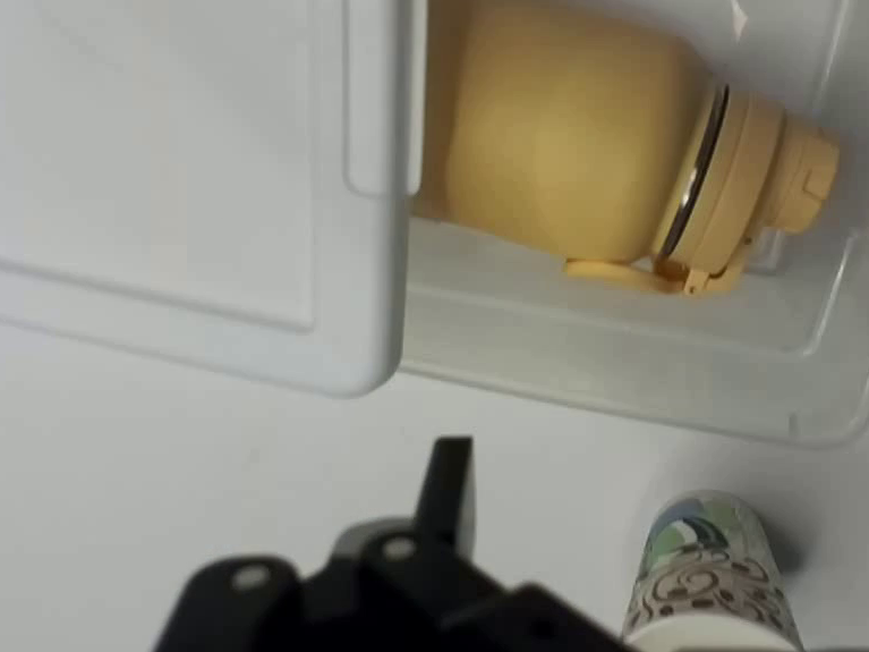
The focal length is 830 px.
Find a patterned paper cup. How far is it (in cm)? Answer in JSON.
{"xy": [709, 577], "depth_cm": 32.8}
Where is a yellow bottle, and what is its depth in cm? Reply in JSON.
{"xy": [578, 128], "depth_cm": 26.8}
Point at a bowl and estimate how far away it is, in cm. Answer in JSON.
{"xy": [666, 365], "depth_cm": 38.8}
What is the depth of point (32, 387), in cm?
46.1
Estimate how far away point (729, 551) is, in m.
0.350
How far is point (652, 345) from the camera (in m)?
0.385
